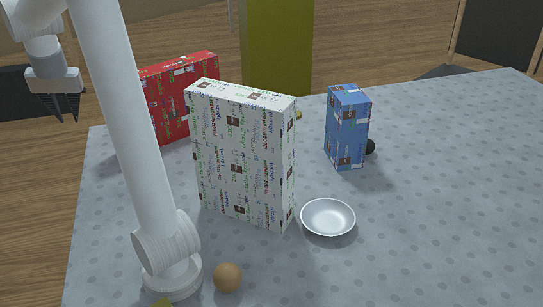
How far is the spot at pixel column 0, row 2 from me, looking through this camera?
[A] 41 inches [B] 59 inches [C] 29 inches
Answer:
C
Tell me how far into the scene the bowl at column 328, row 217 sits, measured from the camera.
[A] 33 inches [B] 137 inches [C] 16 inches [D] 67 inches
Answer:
A
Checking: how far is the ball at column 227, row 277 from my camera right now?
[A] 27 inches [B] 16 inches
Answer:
A
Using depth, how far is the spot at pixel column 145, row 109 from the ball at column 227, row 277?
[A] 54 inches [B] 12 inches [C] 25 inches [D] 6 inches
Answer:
B
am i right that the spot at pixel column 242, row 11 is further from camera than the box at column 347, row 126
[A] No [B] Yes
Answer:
B
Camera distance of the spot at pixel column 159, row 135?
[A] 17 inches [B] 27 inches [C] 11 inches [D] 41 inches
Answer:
D
